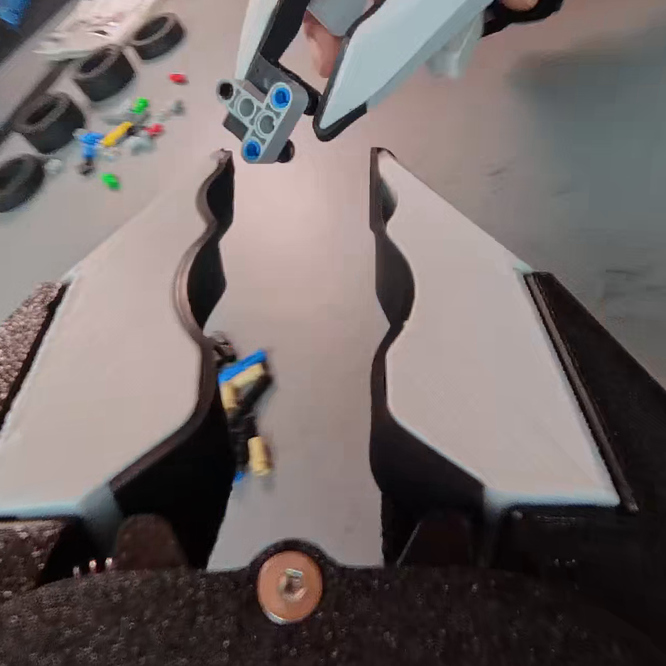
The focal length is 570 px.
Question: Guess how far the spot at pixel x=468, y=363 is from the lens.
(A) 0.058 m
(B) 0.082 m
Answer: (B) 0.082 m

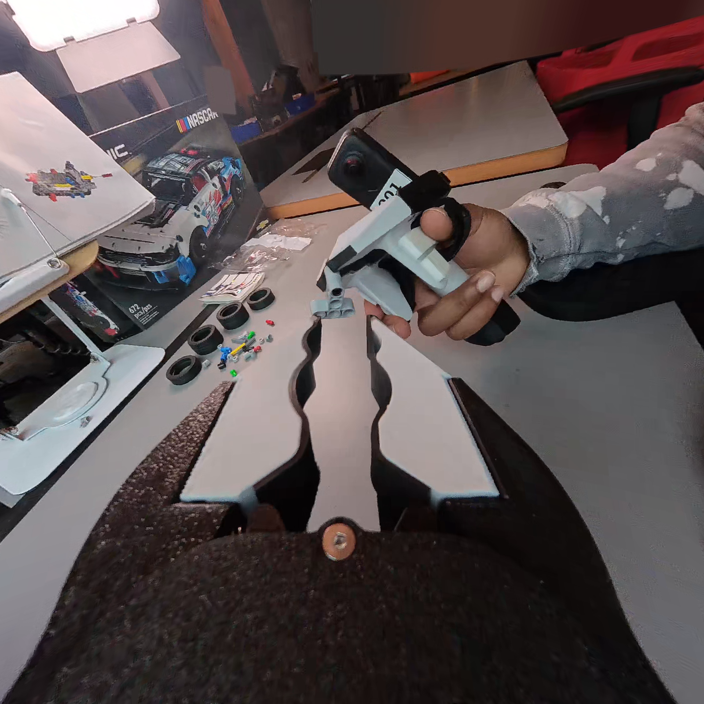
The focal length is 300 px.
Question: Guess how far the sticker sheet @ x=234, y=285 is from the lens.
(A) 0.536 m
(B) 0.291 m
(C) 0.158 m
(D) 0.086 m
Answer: (A) 0.536 m

